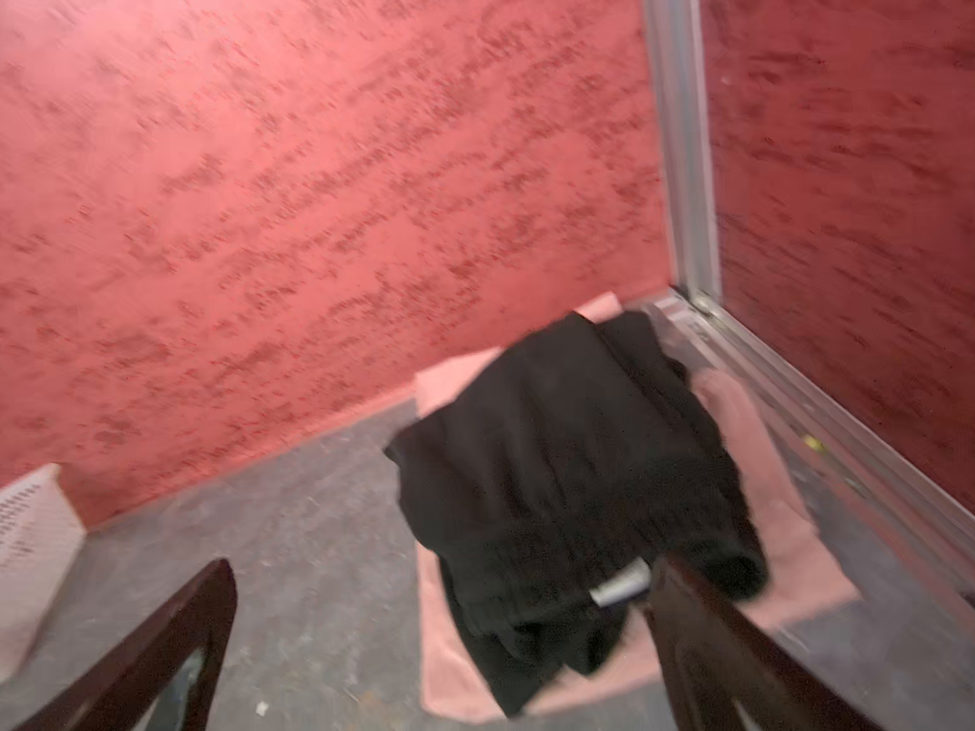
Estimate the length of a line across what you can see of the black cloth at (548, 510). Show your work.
Physical size: about 18.8 cm
Edges: (441, 564), (717, 426)
Size in the image = sqrt((717 - 441)^2 + (564 - 426)^2) = 309 px
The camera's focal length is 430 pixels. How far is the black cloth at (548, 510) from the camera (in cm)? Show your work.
Depth = focal length * physical size / size in the image = 430 * 18.8 / 309 = 26.2 cm
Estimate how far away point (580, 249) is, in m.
0.501
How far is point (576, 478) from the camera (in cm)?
27.2
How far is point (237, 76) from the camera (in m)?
0.386
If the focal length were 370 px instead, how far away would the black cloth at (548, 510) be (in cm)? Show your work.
Depth = focal length * physical size / size in the image = 370 * 18.8 / 309 = 22.5 cm
